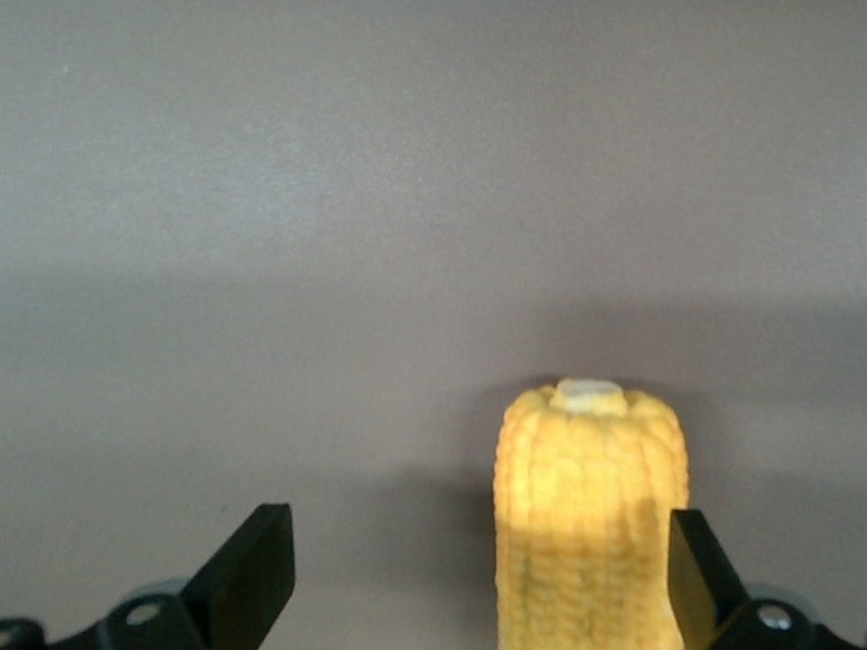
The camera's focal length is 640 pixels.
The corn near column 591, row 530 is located 28 millimeters from the end effector's fingertips.
